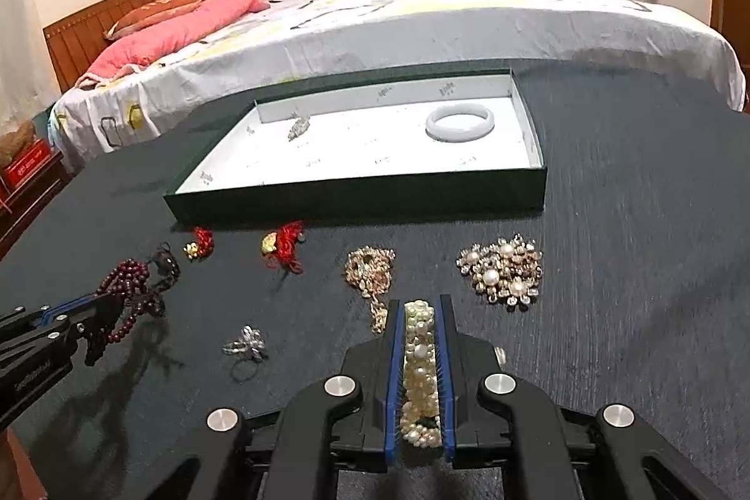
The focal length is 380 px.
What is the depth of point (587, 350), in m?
0.174
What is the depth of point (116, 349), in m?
0.205
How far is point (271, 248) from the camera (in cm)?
26.4
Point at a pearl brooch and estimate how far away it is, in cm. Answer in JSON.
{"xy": [503, 271], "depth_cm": 21.4}
